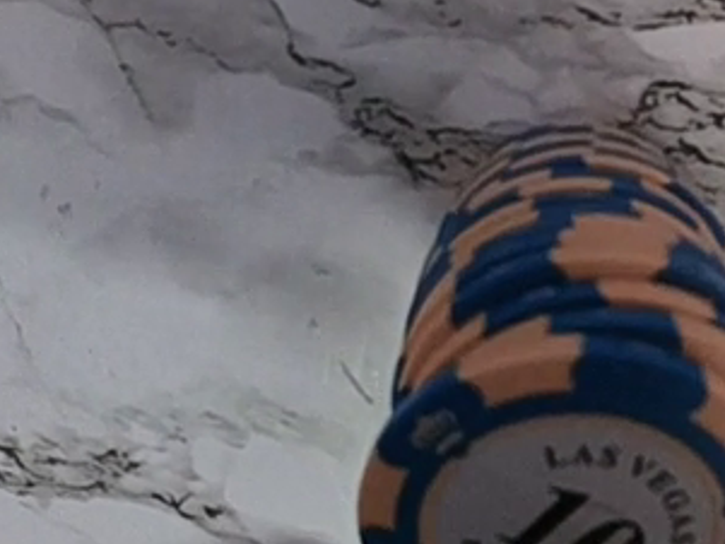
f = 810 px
Query: What distance separates pixel (309, 152) from the camera?
Result: I'd estimate 12.1 cm.
Query: Of pixel (80, 516) and pixel (434, 167), which one is farther from the camera?
Result: I'd go with pixel (80, 516).
Query: Pixel (80, 516) and pixel (434, 167): distance?
Result: Around 10.9 cm, point to point.
Query: For this image, determine the depth of pixel (32, 395).
Result: It's about 15.3 cm away.
Query: What's the distance from my viewpoint to pixel (336, 30)?
Result: About 11.3 cm.
Query: Pixel (663, 78) and pixel (174, 525): which of them is farther from the lens?
Result: I think pixel (174, 525).
